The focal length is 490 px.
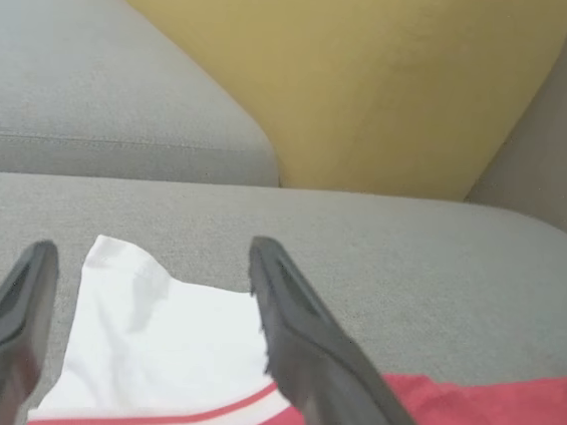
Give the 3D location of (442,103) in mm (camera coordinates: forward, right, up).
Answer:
(697, 195, 139)

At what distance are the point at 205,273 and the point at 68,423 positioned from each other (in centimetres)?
14.0

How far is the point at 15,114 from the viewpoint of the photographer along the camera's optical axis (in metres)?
0.48

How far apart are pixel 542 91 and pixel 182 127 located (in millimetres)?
539

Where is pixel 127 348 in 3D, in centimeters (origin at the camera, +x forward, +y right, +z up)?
(23.8, -7.7, -6.9)

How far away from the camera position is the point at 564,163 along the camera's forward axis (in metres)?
0.80

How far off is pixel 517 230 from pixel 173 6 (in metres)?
0.82

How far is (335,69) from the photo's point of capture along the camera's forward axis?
692mm

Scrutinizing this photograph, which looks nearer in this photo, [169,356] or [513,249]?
[169,356]

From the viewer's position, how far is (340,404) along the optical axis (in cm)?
7.3

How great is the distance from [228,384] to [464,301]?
232mm

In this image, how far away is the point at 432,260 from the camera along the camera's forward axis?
1.499 ft

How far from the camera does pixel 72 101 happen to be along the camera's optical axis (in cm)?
53.5

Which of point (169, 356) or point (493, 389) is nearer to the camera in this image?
point (169, 356)

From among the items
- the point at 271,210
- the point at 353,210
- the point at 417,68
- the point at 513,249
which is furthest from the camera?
the point at 417,68

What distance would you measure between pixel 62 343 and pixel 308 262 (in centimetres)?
19.7

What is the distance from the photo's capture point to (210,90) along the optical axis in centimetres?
74.6

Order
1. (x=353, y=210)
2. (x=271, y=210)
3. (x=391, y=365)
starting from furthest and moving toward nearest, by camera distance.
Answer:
(x=353, y=210), (x=271, y=210), (x=391, y=365)

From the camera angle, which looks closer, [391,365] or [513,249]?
[391,365]

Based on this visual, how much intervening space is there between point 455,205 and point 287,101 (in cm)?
27.0

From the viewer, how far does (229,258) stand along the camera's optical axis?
342 mm

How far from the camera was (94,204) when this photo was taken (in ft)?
1.12

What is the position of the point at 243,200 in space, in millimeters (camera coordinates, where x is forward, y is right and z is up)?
(440, -36, 10)
